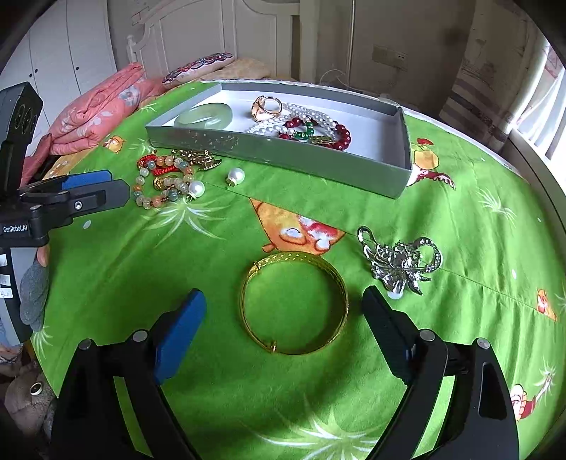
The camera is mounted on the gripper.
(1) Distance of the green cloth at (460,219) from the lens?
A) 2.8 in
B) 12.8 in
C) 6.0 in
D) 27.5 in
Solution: C
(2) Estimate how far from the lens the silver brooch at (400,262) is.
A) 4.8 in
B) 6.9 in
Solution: A
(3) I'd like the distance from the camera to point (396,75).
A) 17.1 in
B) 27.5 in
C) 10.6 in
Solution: B
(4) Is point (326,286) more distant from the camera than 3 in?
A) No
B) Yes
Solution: B
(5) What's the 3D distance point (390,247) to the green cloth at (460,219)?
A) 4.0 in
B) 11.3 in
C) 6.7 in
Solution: A
